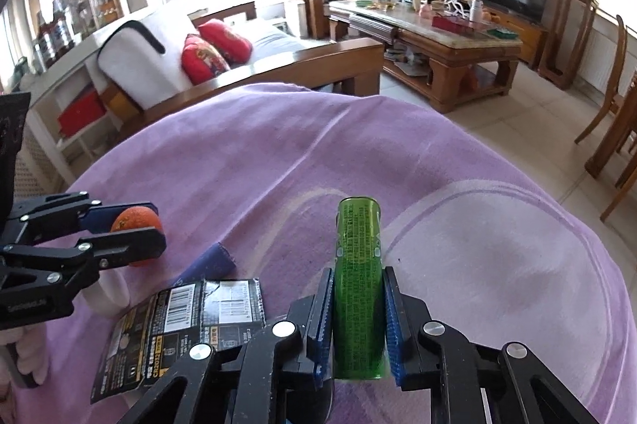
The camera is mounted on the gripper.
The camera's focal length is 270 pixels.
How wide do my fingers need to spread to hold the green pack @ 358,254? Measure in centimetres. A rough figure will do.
about 2 cm
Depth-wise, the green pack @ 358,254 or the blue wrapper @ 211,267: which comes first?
the green pack
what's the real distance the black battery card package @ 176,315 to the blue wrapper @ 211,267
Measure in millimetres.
about 34 mm
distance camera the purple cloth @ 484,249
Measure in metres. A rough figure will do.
about 0.13 m
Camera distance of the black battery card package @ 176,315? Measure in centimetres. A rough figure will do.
about 11 cm
